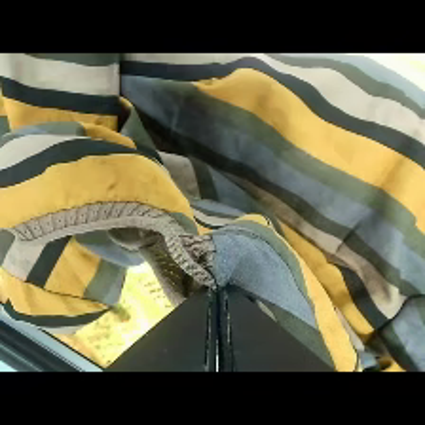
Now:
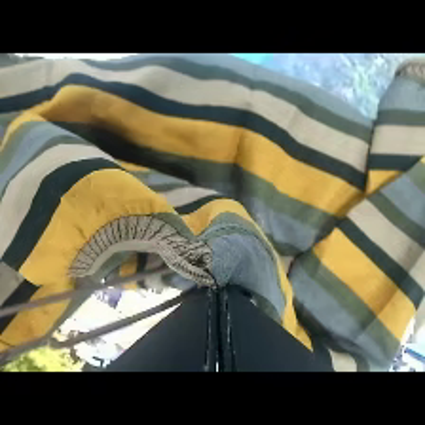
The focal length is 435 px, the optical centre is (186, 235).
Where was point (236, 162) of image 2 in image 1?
[382, 188]
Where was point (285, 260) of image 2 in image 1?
[399, 298]
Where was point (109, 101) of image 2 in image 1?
[280, 94]
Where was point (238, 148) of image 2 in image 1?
[389, 174]
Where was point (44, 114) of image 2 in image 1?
[212, 91]
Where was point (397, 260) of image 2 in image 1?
out of view
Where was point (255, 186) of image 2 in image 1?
[396, 217]
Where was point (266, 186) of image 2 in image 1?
[408, 219]
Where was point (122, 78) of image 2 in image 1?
[297, 74]
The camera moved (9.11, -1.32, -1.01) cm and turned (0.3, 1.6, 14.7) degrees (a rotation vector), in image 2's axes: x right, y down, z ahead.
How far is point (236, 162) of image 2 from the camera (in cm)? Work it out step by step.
Same point in image 1: (382, 188)
Lens distortion: small
Corrected for the turn = (382, 188) rotated by (-0.3, -1.6, -14.7) degrees = (350, 145)
Shift in x = 350 − 236 = 114 px
Pixels from centre = 350 − 186 = 164 px
Depth = (focal length × move right − pixels from centre × move ahead) / shift = (435 × 9.11 − 164 × (-1.01)) / 114 = (3962.85 − (-165.64)) / 114 = 4128.49 / 114 = 36.2 cm
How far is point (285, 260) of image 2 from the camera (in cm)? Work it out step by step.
Same point in image 1: (399, 298)
Lens distortion: small
Corrected for the turn = (399, 298) rotated by (-0.3, -1.6, -14.7) degrees = (393, 246)
Shift in x = 393 − 285 = 108 px
Pixels from centre = 393 − 186 = 207 px
Depth = (focal length × move right − pixels from centre × move ahead) / shift = (435 × 9.11 − 207 × (-1.01)) / 108 = (3962.85 − (-209.07)) / 108 = 4171.92 / 108 = 38.6 cm
